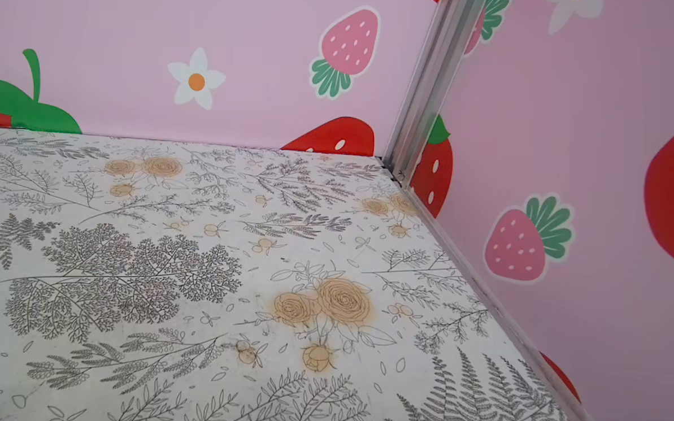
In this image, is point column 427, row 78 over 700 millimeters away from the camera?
no
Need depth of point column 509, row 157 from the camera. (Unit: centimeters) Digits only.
41.2
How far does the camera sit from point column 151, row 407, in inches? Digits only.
7.2
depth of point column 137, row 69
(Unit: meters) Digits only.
0.391
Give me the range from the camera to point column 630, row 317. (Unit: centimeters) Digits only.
31.0
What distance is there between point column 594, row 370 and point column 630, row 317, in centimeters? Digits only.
4.8
